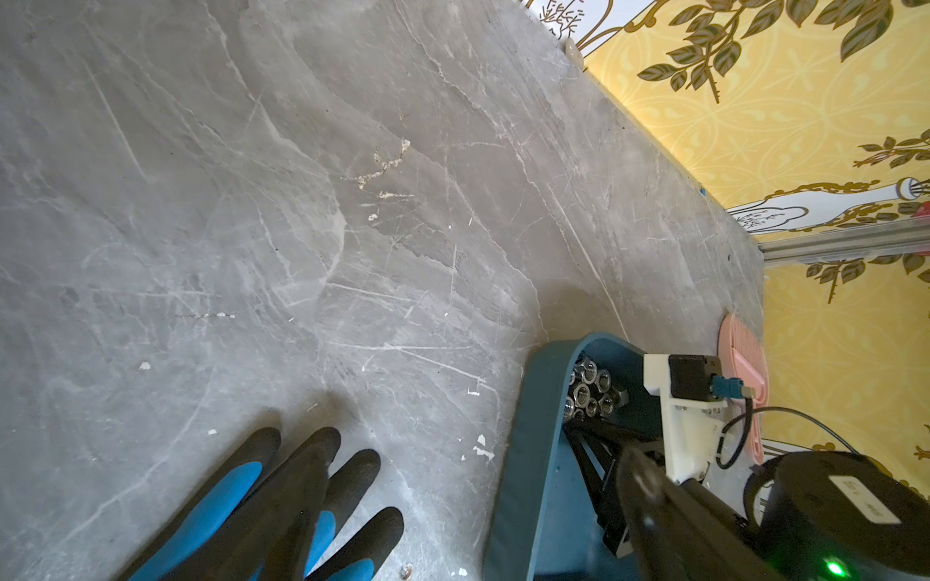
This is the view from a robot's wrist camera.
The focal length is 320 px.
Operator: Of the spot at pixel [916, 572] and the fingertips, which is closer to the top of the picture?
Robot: The fingertips are nearer the top of the picture than the spot at pixel [916, 572].
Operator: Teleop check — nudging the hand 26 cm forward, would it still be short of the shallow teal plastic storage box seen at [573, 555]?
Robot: no
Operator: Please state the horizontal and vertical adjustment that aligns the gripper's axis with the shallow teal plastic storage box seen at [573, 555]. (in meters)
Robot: Shift 0.105 m right and 0.283 m down.
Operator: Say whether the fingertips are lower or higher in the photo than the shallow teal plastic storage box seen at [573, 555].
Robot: The fingertips are higher in the photo.
